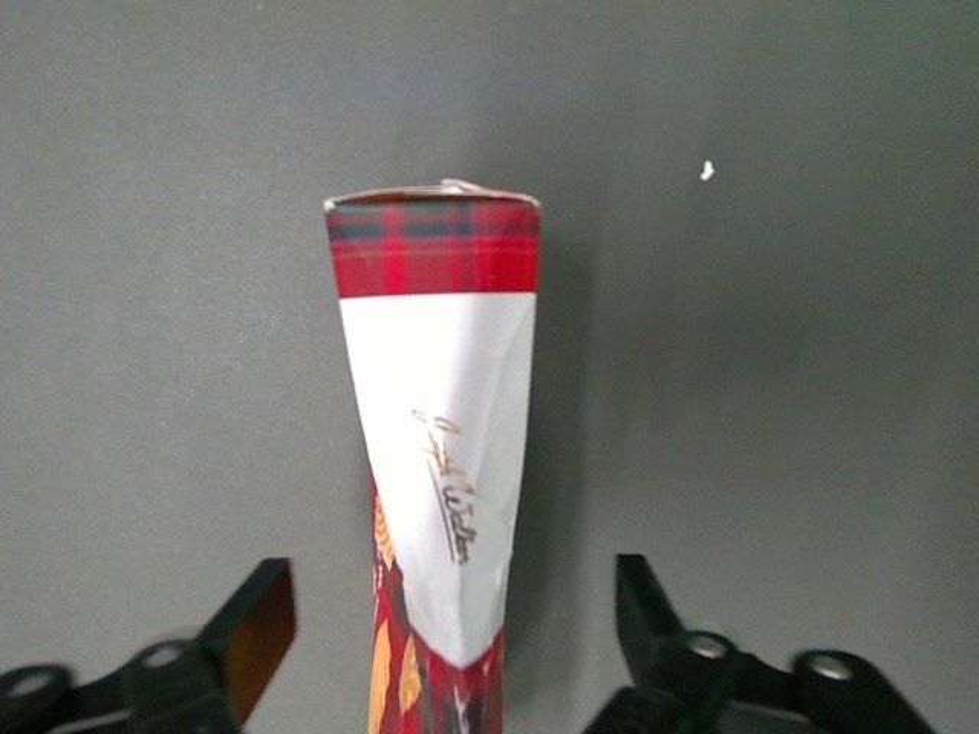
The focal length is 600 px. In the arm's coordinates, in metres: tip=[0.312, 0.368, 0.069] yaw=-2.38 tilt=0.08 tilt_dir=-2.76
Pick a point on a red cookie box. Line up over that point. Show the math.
Red cookie box: pixel (445, 383)
Going straight down, the gripper lands at: (449, 564)
Offset right in the picture: about 0.001 m
Offset up in the picture: about 0.059 m
Picture right, in the arm's axes = (cos(yaw), sin(yaw)) = (cos(-2.38), sin(-2.38)) = (-0.724, -0.690)
Picture up, in the arm's axes = (-sin(yaw), cos(yaw)) = (0.690, -0.724)
Move = offset right * picture right + offset up * picture up = 0.001 * (-0.724, -0.690) + 0.059 * (0.690, -0.724) = (0.040, -0.043) m
New position = tip + move = (0.312, 0.368) + (0.040, -0.043) = (0.352, 0.325) m
Distance to move = sqrt(0.040^2 + (-0.043)^2) = 0.059 m
Already lined up (within 0.02 m)? 0.059 >= 0.02, so no
